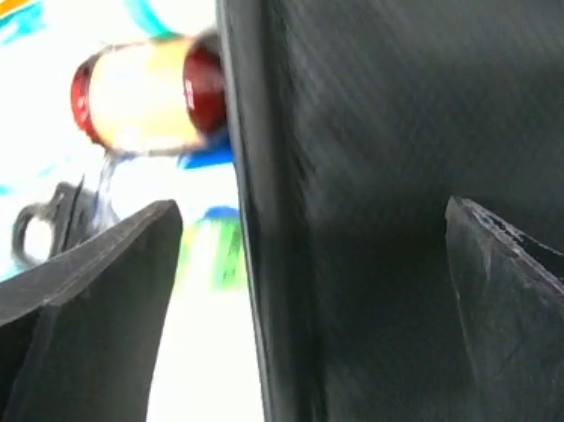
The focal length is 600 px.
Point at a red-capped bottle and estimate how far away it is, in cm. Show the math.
Position in the image: (145, 94)
Opposite edges: (140, 42), (158, 153)
Size in pixels = √((158 - 140)² + (153 - 42)²) = 112 px
Actual size ≈ 4.3 cm
Distance = focal length × actual size / size in pixels = 600 × 4.3 / 112 = 23.0 cm
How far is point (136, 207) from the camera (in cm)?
25.5
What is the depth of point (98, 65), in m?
0.234
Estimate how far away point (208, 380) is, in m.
0.280
